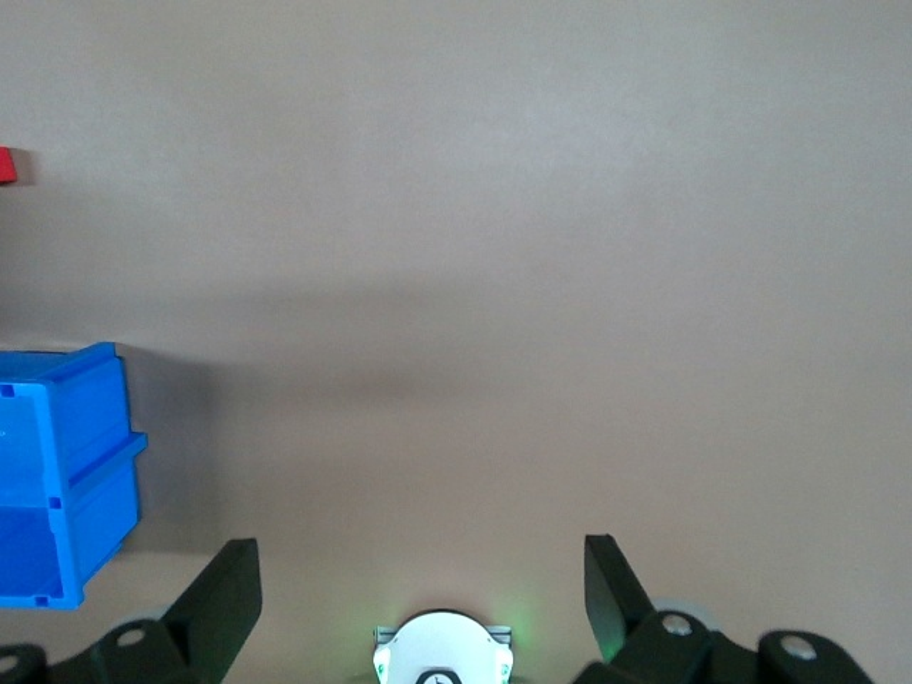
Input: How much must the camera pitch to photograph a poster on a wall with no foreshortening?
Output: 76 deg
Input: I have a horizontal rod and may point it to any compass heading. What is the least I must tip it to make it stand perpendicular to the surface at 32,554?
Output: 9 deg
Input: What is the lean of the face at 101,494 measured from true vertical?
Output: 6 deg
